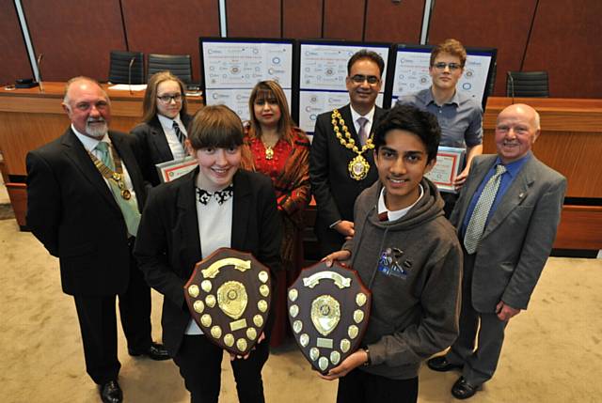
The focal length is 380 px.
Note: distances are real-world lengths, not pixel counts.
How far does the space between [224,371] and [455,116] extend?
204 cm

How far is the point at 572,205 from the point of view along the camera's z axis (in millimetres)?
3496

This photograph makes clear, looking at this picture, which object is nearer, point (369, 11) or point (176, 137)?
point (176, 137)

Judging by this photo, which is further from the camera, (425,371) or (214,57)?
(214,57)

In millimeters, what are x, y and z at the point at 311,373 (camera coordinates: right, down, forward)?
(67, 1059, 2352)

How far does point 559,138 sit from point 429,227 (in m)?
2.99

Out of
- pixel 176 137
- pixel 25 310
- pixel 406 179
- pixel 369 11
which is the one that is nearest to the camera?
pixel 406 179

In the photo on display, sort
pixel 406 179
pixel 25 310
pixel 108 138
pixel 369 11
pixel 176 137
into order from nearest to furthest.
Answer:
pixel 406 179, pixel 108 138, pixel 176 137, pixel 25 310, pixel 369 11

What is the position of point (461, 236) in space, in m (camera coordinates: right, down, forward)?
(0.82, 0.18, 1.95)

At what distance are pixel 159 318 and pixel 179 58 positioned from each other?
3.30m

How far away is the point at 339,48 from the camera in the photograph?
296cm

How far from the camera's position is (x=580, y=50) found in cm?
545

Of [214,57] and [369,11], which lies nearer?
[214,57]

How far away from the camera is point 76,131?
169cm

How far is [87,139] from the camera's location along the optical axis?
5.58 feet

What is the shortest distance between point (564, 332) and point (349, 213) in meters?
1.94

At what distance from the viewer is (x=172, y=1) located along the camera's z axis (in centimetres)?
560

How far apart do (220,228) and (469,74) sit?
2.43 metres

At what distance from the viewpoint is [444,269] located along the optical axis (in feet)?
3.68

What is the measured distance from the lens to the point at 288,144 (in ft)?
6.91

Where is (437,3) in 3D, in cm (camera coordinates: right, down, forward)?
(190, -276, 532)

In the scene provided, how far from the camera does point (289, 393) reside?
87.5 inches

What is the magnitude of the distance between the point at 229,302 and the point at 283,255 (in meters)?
0.90
